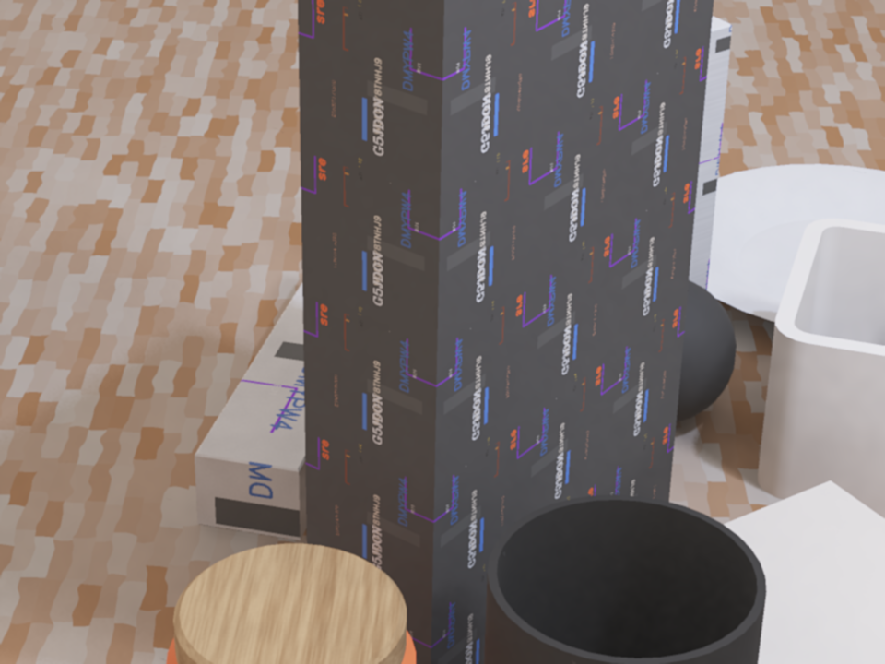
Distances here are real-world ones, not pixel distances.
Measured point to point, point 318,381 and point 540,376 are 8.2 cm apart.
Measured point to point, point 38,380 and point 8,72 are 35.9 cm apart.
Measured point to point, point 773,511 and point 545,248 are 18.0 cm apart.
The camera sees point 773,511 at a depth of 84.9 cm.
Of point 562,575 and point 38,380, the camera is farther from point 38,380.
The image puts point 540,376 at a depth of 76.3 cm.
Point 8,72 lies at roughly 128.7 cm from the camera.
